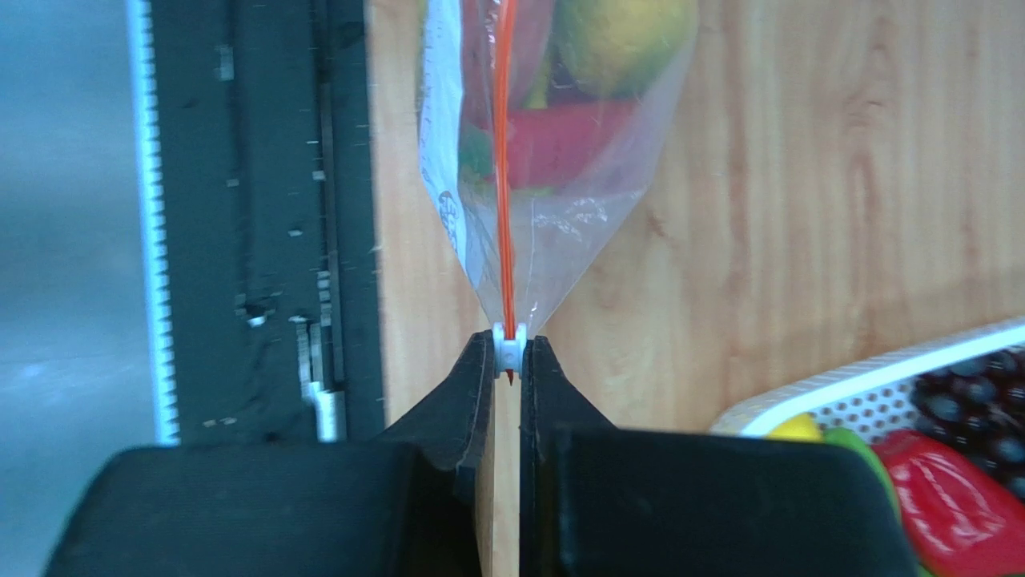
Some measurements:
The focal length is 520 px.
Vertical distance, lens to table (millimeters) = 379
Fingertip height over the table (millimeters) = 230
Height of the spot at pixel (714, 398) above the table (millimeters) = 0
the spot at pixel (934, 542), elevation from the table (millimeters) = 66
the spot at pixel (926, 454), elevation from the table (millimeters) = 51
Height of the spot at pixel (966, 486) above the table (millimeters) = 64
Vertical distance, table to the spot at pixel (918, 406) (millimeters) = 17
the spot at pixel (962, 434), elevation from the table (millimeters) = 37
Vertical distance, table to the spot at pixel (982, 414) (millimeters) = 41
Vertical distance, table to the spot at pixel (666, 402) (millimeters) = 0
